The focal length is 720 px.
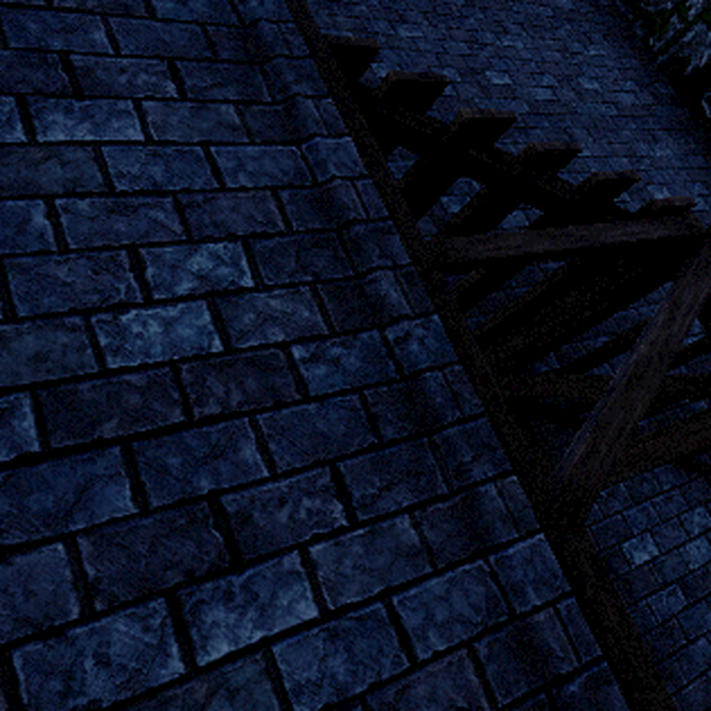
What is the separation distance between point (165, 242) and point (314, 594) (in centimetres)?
107

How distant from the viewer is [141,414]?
5.90ft

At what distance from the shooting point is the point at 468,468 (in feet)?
7.34

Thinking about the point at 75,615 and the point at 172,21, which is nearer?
the point at 75,615

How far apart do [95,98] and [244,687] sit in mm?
1758

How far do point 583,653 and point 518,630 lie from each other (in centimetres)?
20

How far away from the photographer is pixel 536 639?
2.11 meters

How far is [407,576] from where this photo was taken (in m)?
2.01

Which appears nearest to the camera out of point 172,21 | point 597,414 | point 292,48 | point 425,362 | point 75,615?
point 75,615

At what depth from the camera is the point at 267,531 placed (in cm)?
185

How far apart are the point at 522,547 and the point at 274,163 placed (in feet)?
4.79

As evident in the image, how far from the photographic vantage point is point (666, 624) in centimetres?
531

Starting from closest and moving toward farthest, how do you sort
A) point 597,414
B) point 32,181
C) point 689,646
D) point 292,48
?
point 32,181, point 292,48, point 597,414, point 689,646

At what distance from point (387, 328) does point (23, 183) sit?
1.19 metres

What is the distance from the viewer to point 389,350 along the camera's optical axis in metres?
2.34

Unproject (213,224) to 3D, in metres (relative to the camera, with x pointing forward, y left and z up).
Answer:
(2.20, 0.45, 0.41)

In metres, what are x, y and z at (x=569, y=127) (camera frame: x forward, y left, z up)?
(7.85, -2.16, 2.39)

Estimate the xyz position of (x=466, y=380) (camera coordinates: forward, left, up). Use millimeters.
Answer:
(2392, -336, -75)

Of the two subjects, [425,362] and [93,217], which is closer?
[93,217]

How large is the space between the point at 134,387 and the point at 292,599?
0.67 meters

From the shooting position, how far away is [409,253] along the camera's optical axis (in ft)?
8.73

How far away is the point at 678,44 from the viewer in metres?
9.50

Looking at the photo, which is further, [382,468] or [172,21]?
[172,21]
